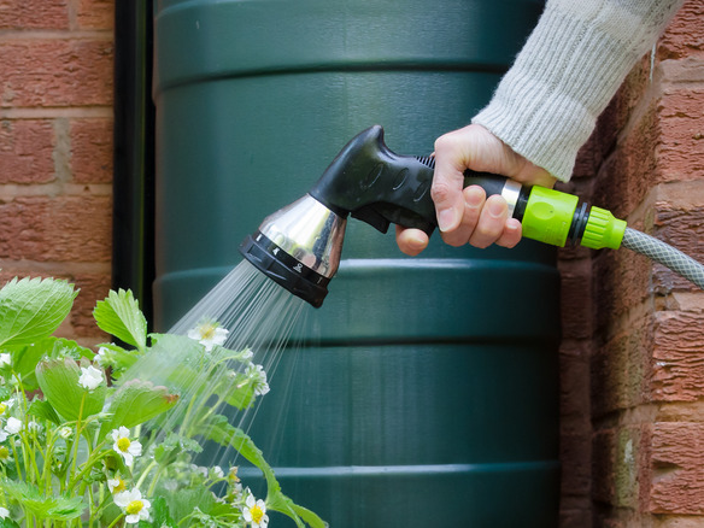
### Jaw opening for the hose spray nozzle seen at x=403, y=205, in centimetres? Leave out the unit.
6.8

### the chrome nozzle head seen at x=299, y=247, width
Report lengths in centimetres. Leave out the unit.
6.5

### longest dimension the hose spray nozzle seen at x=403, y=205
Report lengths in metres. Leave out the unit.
0.258

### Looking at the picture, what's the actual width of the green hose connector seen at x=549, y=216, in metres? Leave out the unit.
0.036

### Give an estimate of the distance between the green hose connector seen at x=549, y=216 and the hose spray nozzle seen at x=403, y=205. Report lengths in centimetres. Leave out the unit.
10.0

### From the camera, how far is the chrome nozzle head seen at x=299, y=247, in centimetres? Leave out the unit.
99.5

